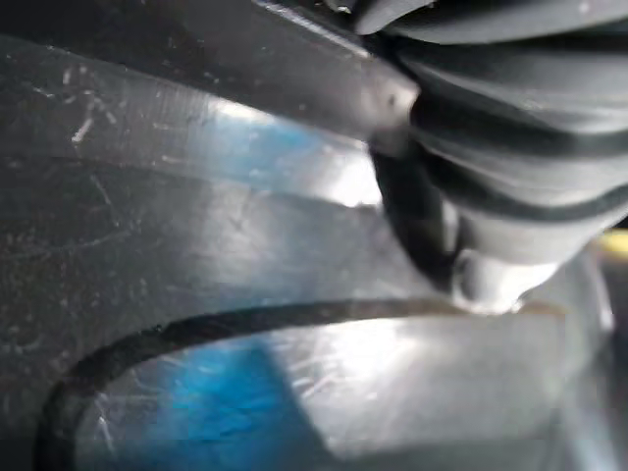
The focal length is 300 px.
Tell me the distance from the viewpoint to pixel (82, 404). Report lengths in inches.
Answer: 2.6 in
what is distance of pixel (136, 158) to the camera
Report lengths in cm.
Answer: 7.3 cm
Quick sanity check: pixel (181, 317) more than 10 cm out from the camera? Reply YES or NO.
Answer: NO
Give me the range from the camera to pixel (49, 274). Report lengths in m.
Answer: 0.062 m
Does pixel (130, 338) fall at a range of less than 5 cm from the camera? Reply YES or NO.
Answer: NO
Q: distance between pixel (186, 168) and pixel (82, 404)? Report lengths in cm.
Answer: 6.0 cm
